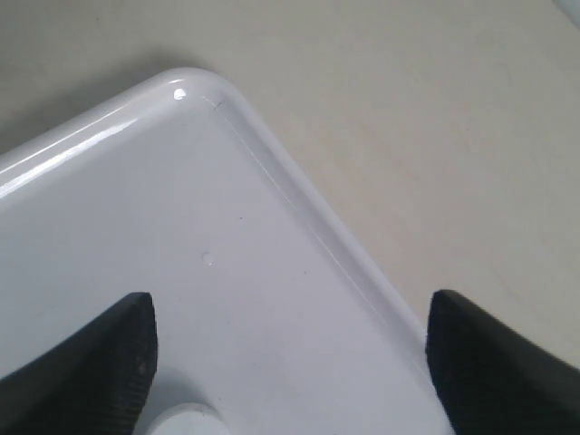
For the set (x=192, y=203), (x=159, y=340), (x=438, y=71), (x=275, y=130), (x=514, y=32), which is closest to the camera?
(x=159, y=340)

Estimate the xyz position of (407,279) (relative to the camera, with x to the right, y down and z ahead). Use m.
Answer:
(0.064, 0.044, 0.243)

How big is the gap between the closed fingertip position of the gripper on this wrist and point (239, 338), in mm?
100

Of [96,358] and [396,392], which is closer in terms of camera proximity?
[96,358]

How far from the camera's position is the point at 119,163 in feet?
0.72

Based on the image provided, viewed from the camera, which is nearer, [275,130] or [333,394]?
[333,394]

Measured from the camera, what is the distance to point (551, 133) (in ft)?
0.97

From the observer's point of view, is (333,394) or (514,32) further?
(514,32)

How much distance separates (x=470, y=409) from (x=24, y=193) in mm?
199

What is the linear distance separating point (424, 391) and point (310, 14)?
0.725 ft

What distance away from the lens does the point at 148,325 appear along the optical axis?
0.11 meters

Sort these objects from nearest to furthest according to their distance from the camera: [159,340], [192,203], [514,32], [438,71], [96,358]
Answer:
1. [96,358]
2. [159,340]
3. [192,203]
4. [438,71]
5. [514,32]

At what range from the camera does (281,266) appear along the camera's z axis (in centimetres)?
22.5

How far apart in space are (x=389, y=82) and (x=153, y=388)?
8.33 inches

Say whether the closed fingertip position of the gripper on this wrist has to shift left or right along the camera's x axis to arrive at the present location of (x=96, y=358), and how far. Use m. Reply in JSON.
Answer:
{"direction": "left", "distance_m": 0.038}

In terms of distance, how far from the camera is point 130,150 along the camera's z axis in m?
0.22

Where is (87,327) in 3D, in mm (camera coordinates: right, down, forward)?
(-43, 27, 96)

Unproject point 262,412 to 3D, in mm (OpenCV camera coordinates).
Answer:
(-12, 98, 206)

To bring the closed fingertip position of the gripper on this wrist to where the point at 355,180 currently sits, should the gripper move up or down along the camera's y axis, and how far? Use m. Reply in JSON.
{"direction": "up", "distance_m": 0.044}

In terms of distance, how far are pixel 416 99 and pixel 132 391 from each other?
0.766ft

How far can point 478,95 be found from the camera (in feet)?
0.95

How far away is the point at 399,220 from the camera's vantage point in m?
0.25

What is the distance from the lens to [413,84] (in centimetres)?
28.0

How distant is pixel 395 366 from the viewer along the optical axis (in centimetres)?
22.6

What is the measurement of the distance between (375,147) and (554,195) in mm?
122

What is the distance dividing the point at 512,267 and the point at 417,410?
10.0 cm

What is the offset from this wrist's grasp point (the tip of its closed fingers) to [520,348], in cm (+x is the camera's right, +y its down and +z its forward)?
(4.3, -0.5, -3.3)
